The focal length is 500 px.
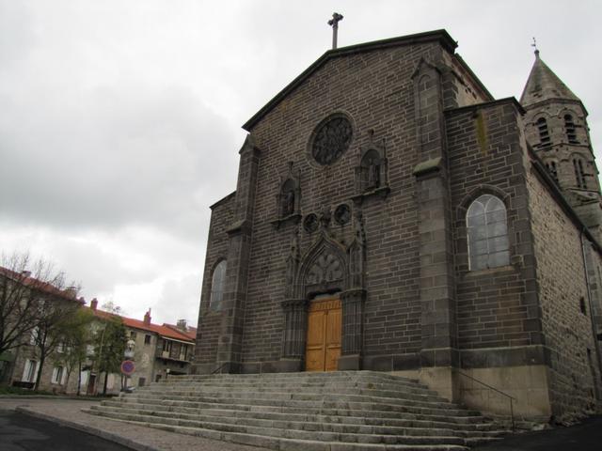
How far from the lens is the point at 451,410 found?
36.1 ft

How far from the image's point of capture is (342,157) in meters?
17.3

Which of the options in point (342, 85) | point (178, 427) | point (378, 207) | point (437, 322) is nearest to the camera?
point (178, 427)

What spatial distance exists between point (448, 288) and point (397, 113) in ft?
20.8

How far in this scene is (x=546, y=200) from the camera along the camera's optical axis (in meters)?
15.2

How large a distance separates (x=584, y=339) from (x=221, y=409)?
11.5m

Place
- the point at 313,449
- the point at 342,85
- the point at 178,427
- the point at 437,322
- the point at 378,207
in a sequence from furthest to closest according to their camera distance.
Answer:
the point at 342,85 → the point at 378,207 → the point at 437,322 → the point at 178,427 → the point at 313,449

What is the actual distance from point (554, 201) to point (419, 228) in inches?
212

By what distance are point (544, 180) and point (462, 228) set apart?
380cm

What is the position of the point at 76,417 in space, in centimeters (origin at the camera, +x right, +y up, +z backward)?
(-541, -464, -1204)

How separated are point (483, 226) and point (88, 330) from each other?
33.0 metres

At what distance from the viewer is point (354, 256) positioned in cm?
1535

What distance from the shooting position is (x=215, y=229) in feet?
69.8

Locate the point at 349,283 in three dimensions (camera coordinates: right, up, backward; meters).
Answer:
(1.47, -1.76, -15.19)

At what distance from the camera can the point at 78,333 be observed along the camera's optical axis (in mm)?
33719

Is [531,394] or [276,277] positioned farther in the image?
[276,277]

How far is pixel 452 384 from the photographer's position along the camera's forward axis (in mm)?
11789

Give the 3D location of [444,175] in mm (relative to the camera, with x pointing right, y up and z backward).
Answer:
(4044, 1419, -14086)

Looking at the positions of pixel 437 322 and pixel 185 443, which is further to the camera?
pixel 437 322

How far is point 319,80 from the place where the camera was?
19.5 m

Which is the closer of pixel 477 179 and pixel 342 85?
pixel 477 179

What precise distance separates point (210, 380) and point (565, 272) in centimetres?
1116

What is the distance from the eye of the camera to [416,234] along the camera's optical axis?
14.2 meters
